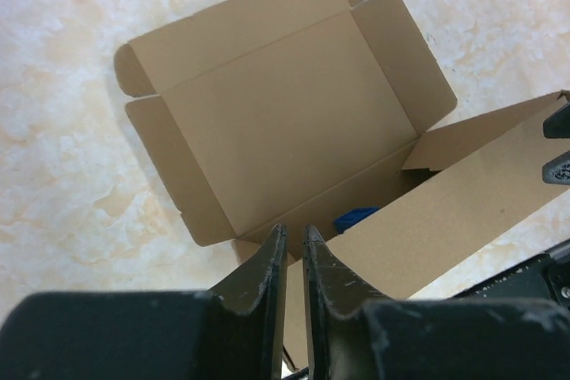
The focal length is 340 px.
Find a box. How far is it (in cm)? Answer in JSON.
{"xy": [292, 91], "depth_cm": 39.9}
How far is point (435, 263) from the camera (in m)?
0.216
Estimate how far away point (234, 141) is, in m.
0.383
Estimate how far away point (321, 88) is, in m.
0.405
